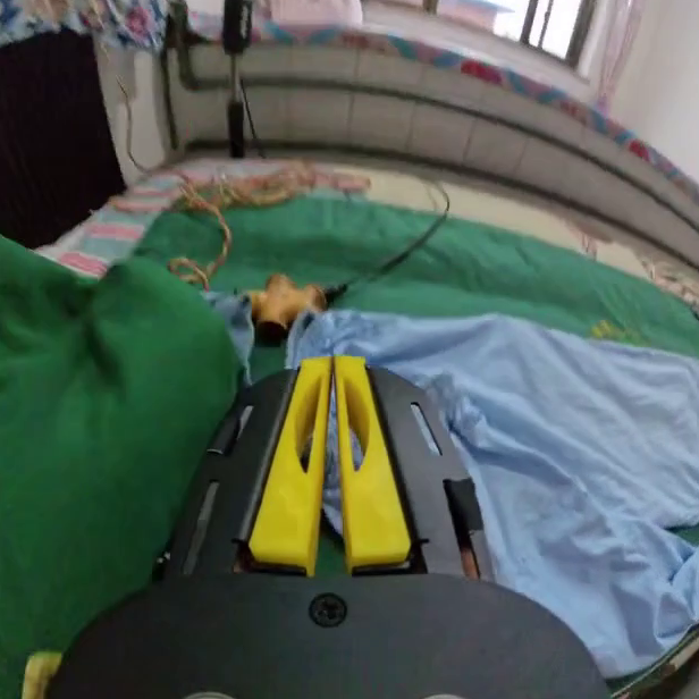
**Question:** Need depth of the surface at 553,368 from the camera. (Unit: metres)
**Answer:** 0.433 m, roughly.

**Question:** Is the surface at 481,161 less than 3 m from the camera?
**Answer:** yes

**Question:** What's the depth of the surface at 371,227 in this frame? (Unit: metres)
**Answer:** The surface at 371,227 sits about 0.604 m away.

**Question:** If I'm looking through this camera, how far away is the surface at 410,99? (Unit: metres)
**Answer:** 1.067 m, roughly.

